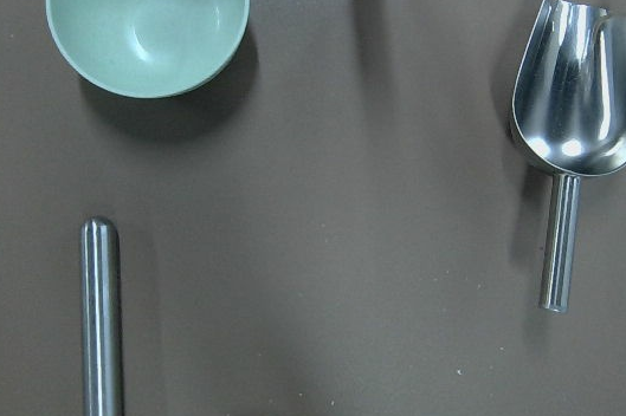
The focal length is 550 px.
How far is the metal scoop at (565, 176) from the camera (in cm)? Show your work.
True span ≈ 23.2 cm
Opposite edges: (540, 305), (600, 8)
Span in pixels = √((600 − 540)² + (305 − 8)²) = 303 px
Distance from the camera = focal length × true span / span in pixels = 550 × 23.2 / 303 = 42.1 cm
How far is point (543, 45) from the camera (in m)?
0.413
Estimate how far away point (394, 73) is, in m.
0.427
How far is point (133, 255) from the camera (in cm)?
40.9
